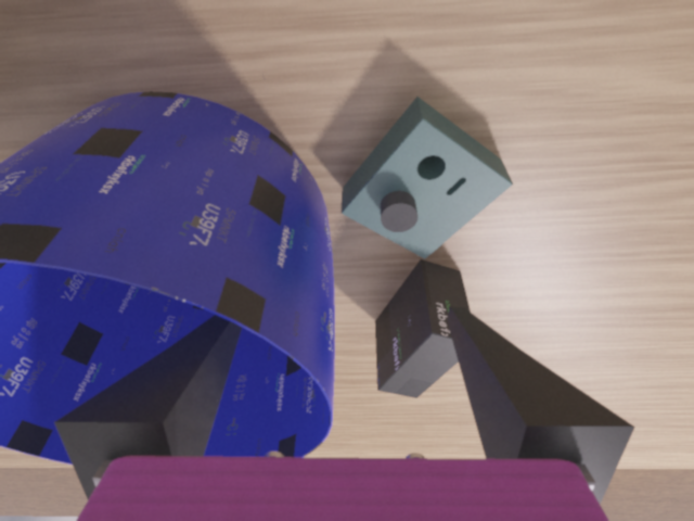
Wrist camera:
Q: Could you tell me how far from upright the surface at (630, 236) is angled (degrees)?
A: 90°
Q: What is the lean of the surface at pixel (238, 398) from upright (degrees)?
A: 3°
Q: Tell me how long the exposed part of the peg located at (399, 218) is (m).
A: 0.013 m
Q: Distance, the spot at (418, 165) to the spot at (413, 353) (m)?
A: 0.133 m
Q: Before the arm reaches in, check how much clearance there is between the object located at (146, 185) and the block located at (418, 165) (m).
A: 0.011 m
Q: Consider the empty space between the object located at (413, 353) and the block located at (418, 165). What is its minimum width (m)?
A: 0.027 m
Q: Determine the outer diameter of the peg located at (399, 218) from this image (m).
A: 0.022 m
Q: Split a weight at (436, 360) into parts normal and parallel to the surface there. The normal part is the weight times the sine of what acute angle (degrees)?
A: 90°
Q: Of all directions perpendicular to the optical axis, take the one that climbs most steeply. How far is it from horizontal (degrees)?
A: 46°
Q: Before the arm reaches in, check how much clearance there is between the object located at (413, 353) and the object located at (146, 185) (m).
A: 0.066 m
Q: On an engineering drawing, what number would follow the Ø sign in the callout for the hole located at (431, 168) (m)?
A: 0.016 m
